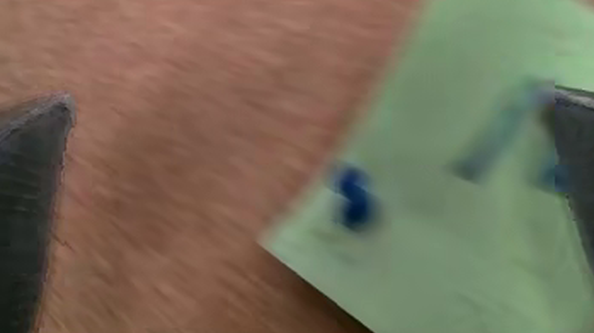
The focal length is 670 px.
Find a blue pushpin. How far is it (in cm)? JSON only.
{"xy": [351, 184], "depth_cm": 12.2}
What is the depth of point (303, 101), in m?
0.137
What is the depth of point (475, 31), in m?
0.135
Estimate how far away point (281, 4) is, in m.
0.154
